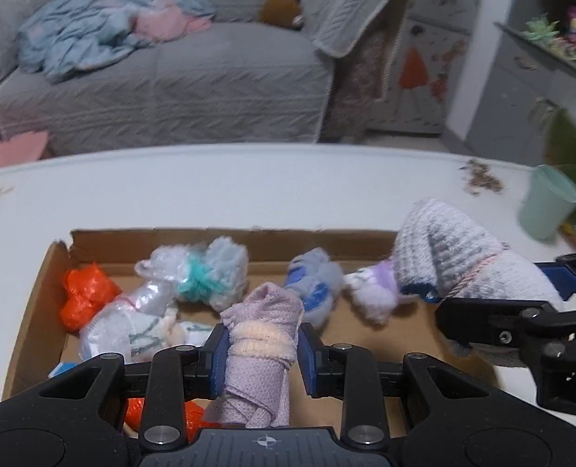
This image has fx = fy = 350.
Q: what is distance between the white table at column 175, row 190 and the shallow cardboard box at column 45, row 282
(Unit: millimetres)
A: They're about 185 mm apart.
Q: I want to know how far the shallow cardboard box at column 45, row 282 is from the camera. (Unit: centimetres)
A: About 20.4 cm from the camera.
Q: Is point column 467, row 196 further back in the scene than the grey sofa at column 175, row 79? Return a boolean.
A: false
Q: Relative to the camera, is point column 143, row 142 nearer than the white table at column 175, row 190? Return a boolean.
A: false
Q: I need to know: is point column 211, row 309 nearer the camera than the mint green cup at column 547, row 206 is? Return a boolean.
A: true
